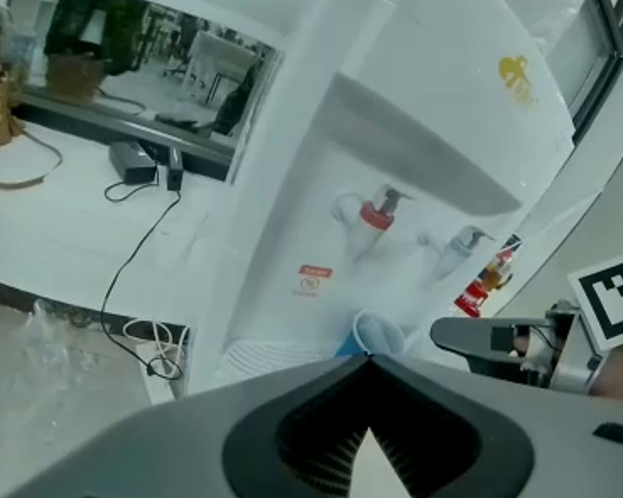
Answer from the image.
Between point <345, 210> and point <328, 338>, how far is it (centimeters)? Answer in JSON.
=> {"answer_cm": 19.4}
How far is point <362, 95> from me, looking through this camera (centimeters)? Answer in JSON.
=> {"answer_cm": 13.3}
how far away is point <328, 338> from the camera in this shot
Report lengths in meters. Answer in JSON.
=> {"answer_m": 0.334}
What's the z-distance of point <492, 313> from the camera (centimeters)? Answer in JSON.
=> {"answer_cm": 113.9}
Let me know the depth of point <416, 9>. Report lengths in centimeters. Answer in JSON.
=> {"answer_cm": 9.8}
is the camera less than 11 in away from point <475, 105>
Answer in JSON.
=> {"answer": true}
